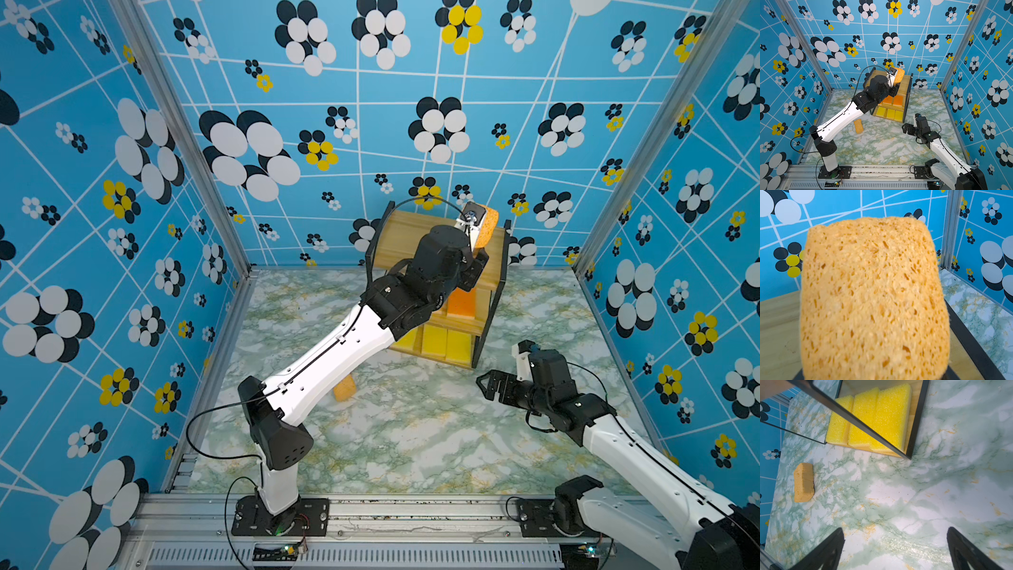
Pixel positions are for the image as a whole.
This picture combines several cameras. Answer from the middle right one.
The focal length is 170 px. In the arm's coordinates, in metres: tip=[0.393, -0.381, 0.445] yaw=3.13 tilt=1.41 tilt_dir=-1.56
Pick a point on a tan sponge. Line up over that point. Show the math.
Tan sponge: pixel (872, 308)
Spot straight below the gripper: (874, 363)
Error right in the image ≈ 0.005 m
Error up in the image ≈ -0.003 m
Image right, in the arm's axes = (cos(yaw), sin(yaw)) = (cos(3.13), sin(3.13)) = (-1.000, 0.012)
Image up, in the arm's axes = (-sin(yaw), cos(yaw)) = (-0.012, -1.000)
Move = error right × image right + error up × image up = 0.005 × (-1.000, 0.012) + (-0.003) × (-0.012, -1.000) = (-0.005, 0.003) m
Target = tip + move = (0.393, -0.381) + (-0.005, 0.003) = (0.388, -0.378) m
Distance to move = √((-0.005)² + 0.003²) = 0.006 m
Already lined up (within 0.02 m)? 0.006 < 0.02, so yes
